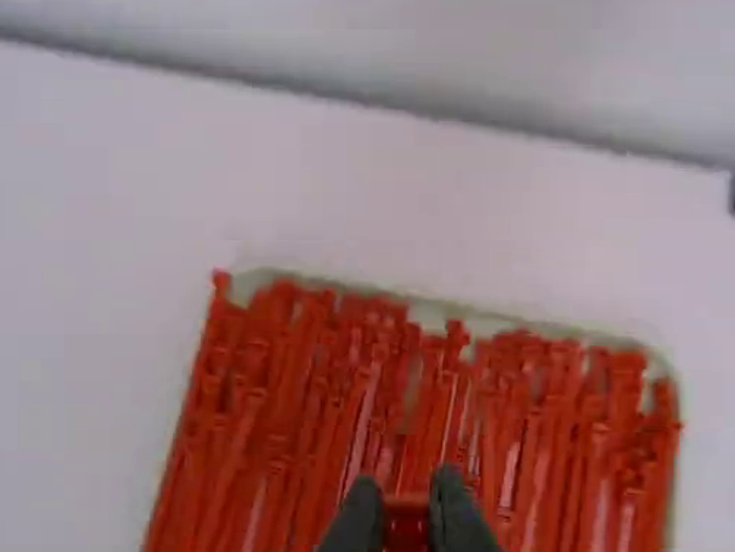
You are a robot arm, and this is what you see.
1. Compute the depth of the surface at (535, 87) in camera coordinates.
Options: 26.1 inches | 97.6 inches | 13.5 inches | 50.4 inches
13.5 inches
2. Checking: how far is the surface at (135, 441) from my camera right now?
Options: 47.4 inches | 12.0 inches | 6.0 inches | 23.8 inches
12.0 inches
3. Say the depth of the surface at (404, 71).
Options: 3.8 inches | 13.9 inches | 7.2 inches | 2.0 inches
13.9 inches
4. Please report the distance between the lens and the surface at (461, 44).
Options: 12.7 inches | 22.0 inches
12.7 inches
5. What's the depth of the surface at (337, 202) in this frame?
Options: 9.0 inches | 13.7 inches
13.7 inches
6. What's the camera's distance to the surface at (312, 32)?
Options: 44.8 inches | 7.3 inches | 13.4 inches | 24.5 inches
13.4 inches
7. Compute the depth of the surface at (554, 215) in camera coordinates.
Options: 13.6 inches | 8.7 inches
13.6 inches
